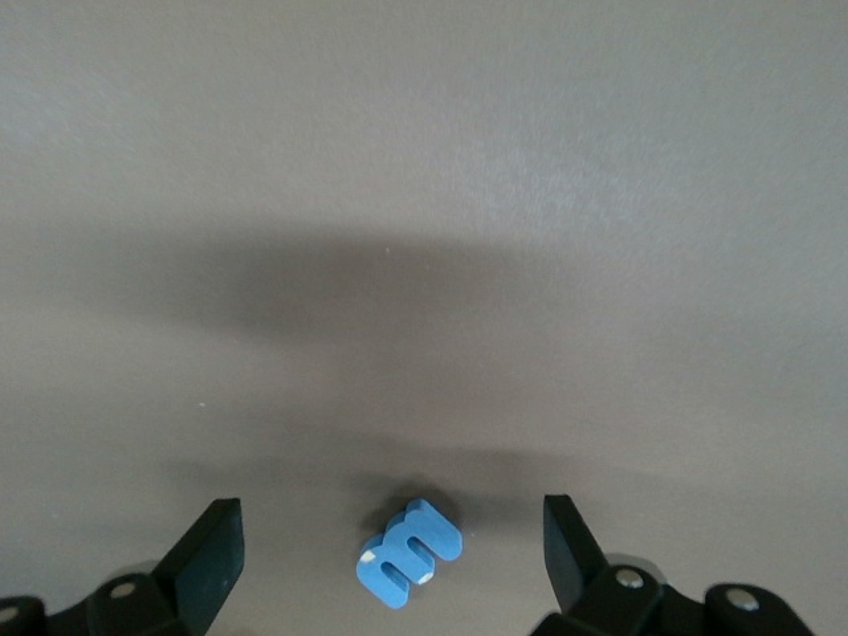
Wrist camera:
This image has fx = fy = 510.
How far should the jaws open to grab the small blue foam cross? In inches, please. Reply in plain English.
To fit around the small blue foam cross, the fingers should spread 0.9 inches.

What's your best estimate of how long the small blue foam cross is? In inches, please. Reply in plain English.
The longest measurement of the small blue foam cross is around 1.5 inches.

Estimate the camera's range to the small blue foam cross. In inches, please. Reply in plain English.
The small blue foam cross sits 7.0 inches from the camera.

